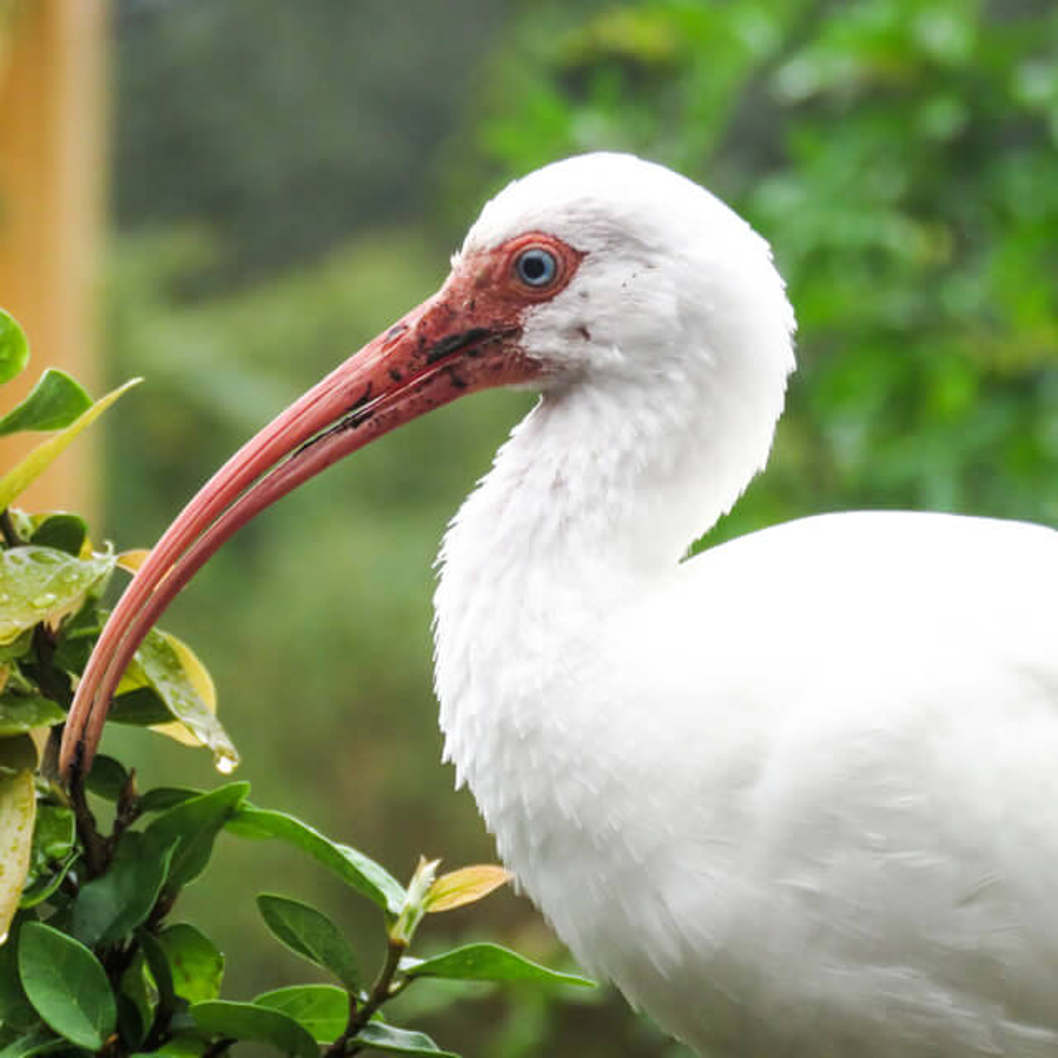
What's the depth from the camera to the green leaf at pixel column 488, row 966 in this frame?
53 centimetres.

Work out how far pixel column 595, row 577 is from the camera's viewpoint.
Approximately 60 centimetres.

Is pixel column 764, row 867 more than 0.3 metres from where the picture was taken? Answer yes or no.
Yes.

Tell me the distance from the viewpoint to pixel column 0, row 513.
About 54 centimetres from the camera.

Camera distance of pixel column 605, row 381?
Looks like 61 centimetres.

